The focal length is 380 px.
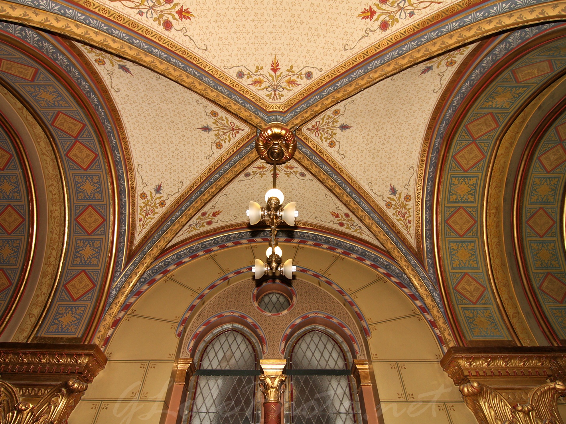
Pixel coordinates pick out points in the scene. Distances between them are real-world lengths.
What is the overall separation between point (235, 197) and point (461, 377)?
16.0ft

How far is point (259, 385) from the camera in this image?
6116 millimetres

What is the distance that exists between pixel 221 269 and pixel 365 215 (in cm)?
300

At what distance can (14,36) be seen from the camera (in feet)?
14.9

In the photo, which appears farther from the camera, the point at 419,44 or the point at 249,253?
the point at 249,253

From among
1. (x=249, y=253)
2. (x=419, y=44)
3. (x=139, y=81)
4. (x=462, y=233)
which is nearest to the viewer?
(x=419, y=44)

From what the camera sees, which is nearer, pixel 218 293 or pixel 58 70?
pixel 58 70

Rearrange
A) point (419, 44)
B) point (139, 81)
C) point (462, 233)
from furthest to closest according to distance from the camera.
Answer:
point (462, 233)
point (139, 81)
point (419, 44)

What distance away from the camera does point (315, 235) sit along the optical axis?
8074 mm

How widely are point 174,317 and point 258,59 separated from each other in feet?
14.8

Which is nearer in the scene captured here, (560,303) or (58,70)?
(58,70)

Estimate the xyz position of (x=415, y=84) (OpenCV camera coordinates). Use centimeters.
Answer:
(199, -191, 573)

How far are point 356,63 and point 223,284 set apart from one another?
15.1 feet

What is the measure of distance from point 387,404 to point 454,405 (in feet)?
3.09

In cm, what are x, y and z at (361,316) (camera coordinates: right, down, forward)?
(138, 184, 672)

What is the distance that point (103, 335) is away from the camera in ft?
19.7

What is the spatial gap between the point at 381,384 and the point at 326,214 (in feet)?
10.9

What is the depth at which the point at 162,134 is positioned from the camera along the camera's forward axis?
6.39m

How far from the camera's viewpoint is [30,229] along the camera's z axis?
651cm

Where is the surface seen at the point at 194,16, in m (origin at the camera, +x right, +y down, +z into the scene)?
(-1.13, -2.51, 4.86)

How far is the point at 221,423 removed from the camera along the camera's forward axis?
5701 mm

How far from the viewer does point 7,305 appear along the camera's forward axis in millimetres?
6117

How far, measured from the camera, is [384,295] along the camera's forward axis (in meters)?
7.09
